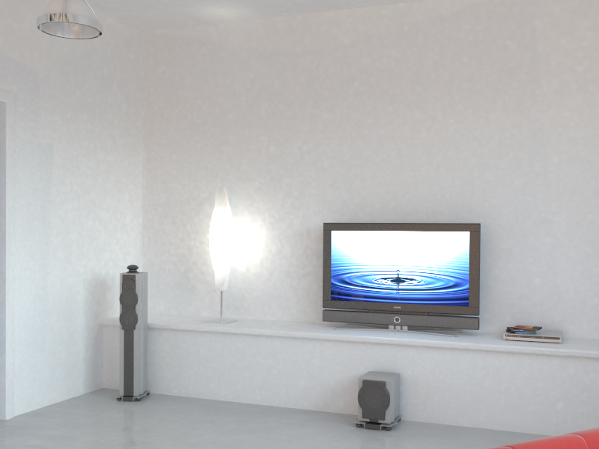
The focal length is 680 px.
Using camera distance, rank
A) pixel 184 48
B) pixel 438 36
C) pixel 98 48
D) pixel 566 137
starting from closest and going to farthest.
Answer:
pixel 566 137 → pixel 438 36 → pixel 98 48 → pixel 184 48

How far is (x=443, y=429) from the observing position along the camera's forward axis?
5101 mm

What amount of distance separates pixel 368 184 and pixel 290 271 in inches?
43.2

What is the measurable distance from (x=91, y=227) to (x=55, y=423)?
72.1 inches

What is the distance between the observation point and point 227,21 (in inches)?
263

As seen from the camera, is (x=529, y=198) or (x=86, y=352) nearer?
(x=529, y=198)

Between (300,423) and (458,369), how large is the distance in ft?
4.24

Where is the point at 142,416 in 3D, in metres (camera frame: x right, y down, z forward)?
(-1.25, 1.53, 5.46)

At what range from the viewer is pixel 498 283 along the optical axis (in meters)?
5.68

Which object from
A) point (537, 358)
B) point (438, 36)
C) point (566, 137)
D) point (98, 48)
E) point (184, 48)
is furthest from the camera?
point (184, 48)

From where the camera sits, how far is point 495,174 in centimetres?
570

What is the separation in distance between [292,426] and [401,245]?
1736mm

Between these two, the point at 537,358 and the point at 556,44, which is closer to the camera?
the point at 537,358

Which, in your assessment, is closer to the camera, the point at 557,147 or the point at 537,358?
the point at 537,358

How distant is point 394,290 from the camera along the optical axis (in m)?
5.77

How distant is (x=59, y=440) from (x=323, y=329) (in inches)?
87.2

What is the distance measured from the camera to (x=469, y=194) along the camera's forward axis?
5781mm

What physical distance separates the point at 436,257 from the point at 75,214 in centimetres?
318

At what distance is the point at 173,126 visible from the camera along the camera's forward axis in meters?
6.92

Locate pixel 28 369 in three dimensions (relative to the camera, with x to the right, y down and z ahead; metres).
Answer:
(-2.20, 1.18, 5.63)

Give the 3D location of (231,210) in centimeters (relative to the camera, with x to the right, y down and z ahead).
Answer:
(-65, -13, 666)

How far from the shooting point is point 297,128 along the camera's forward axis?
252 inches

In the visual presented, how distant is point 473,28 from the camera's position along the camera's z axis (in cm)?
579
